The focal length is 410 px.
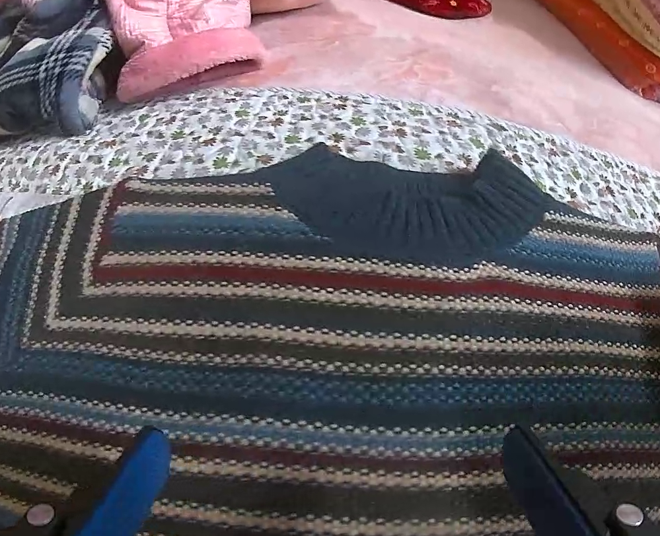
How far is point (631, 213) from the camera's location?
28.9 centimetres

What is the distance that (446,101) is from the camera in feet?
1.222

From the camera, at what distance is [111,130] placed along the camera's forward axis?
1.126 ft

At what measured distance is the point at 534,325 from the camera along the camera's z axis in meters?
0.207

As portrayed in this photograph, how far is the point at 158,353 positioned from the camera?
20.0cm

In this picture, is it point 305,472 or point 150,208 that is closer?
point 305,472

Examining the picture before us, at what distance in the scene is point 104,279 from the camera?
227mm

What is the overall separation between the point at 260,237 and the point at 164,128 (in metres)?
0.177

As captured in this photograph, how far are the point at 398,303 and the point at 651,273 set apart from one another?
20.1 centimetres

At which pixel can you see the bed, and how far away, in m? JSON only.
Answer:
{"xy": [400, 51], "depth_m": 0.446}

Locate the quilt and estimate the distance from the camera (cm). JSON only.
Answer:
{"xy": [228, 131], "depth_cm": 32.0}

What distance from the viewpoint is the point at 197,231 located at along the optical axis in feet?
0.808

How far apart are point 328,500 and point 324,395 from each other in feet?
0.169

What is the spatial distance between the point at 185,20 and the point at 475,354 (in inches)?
16.25

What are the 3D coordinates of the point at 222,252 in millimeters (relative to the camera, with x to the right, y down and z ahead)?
(-64, -10, 237)

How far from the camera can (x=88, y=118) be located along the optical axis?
0.339m

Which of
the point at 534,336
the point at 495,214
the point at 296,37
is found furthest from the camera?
the point at 296,37

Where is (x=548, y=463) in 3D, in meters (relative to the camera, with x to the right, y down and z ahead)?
(0.055, 0.047, 0.081)

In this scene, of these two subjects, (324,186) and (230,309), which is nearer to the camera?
(230,309)
